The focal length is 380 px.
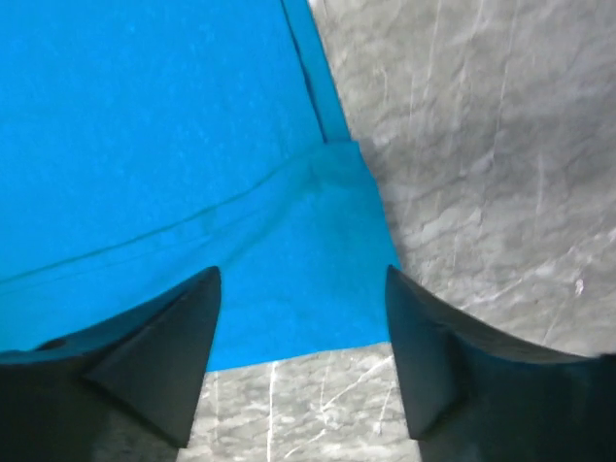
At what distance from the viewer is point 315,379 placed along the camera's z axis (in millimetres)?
248

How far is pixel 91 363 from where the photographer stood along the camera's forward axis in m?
0.065

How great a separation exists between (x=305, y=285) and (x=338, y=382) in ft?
0.242

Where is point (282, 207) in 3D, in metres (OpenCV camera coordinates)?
(-0.014, -0.013, 0.205)

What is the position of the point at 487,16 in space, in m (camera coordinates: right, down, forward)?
(0.075, -0.090, 0.156)

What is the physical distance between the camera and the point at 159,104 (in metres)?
0.197

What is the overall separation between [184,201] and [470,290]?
0.165 meters

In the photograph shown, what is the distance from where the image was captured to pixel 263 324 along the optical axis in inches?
9.30

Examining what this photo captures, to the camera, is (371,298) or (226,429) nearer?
(371,298)

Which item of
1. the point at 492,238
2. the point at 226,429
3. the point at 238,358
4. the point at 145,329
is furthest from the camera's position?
the point at 226,429

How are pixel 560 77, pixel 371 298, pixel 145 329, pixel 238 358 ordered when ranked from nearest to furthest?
1. pixel 145 329
2. pixel 560 77
3. pixel 371 298
4. pixel 238 358

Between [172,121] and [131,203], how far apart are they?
56mm

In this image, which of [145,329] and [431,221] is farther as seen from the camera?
[431,221]

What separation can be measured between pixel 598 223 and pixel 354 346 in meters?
0.142

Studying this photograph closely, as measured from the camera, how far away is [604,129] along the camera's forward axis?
163 millimetres

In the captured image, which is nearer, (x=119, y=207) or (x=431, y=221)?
(x=431, y=221)

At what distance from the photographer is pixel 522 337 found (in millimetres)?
209

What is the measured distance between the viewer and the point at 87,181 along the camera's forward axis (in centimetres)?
22.2

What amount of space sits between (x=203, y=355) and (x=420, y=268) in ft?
0.411

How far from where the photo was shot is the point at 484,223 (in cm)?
18.9

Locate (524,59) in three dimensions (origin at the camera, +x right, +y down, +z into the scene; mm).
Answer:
(92, -73, 160)

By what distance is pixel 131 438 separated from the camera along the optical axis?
0.079 m

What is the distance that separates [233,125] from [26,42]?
0.116m
